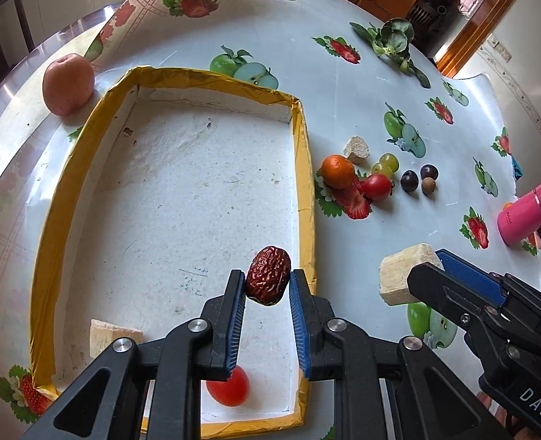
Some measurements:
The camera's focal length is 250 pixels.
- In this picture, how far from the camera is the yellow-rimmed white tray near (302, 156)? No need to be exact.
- 218mm
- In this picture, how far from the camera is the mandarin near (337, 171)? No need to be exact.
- 233mm
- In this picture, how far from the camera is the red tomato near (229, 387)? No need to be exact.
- 132mm
